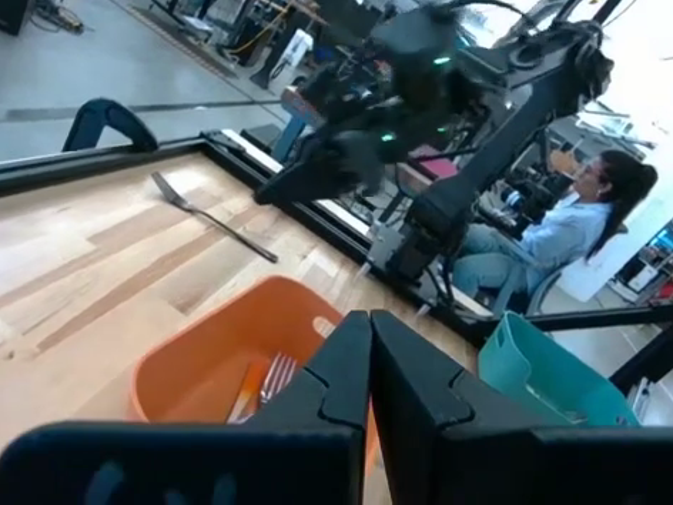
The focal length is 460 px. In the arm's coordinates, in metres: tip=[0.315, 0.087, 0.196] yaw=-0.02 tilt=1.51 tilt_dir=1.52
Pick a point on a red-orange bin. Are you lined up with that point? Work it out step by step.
Red-orange bin: pixel (228, 370)
Spot straight below the gripper: below the image
Offset right in the image: about 0.010 m
Offset up in the image: about 0.206 m
Image right, in the arm's axes = (cos(yaw), sin(yaw)) = (cos(-0.02), sin(-0.02)) = (1.000, -0.020)
Image up, in the arm's axes = (-sin(yaw), cos(yaw)) = (0.020, 1.000)
Move = offset right * image right + offset up * image up = 0.010 * (1.000, -0.020) + 0.206 * (0.020, 1.000) = (0.014, 0.206) m
Target = tip + move = (0.315, 0.087) + (0.014, 0.206) = (0.329, 0.293) m
Length of the move = sqrt(0.014^2 + 0.206^2) = 0.206 m
Lined up (within 0.02 m)? 0.206 >= 0.02, so no
